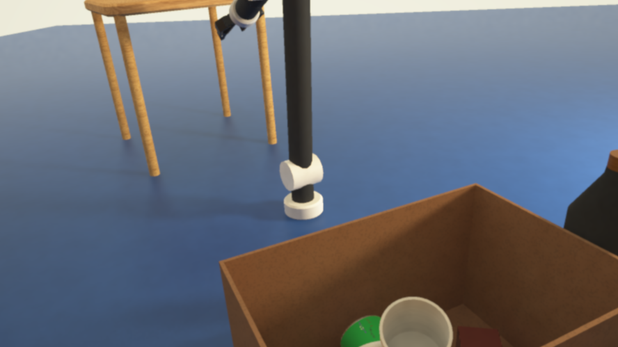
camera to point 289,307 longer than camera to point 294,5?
No
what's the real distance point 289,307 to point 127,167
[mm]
948
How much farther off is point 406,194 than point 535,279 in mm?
509
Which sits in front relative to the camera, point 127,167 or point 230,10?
point 230,10
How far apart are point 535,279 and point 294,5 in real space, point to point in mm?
589
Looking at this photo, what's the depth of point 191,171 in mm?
1296
